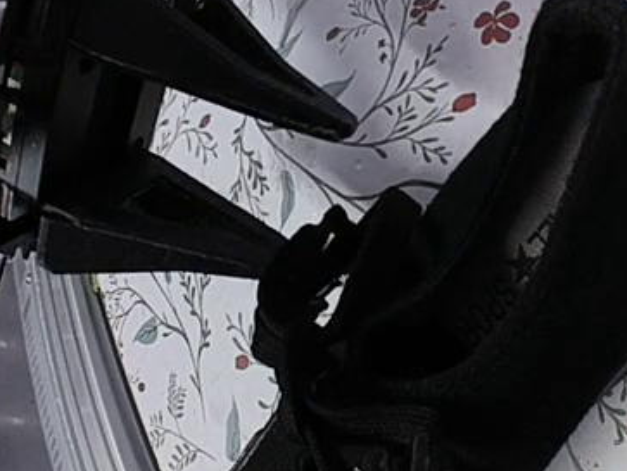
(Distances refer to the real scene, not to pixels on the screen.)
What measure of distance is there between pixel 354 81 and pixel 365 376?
14.0 centimetres

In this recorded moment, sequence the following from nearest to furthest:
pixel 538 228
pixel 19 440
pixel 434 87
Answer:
pixel 538 228, pixel 434 87, pixel 19 440

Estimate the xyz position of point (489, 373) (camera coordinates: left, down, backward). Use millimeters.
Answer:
(-31, 25, -100)

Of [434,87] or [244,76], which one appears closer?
[244,76]

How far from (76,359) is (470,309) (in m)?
0.367

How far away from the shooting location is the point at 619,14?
0.250 ft

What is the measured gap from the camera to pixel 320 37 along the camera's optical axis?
0.250m

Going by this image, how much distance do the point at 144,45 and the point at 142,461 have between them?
27.0 centimetres

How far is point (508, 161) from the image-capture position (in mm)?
110

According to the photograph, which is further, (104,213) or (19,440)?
(19,440)

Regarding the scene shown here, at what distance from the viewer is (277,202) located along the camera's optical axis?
9.99 inches

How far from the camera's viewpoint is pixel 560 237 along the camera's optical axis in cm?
8.8

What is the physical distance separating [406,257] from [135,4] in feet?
0.304

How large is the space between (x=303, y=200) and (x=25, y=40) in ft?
0.420

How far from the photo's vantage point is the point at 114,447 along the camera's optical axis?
1.152ft

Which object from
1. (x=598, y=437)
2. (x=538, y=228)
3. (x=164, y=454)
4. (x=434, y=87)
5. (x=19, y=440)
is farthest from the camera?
(x=19, y=440)

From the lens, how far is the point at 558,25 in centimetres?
8.7

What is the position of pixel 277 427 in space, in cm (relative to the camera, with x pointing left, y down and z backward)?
(1.3, 6.3, -18.7)

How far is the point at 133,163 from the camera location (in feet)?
0.665

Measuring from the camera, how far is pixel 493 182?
0.116 meters

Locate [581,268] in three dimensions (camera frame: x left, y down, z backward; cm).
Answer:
(-4.4, 0.6, -9.1)

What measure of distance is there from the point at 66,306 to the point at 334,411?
1.272 ft

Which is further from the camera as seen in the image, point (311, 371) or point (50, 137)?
point (50, 137)
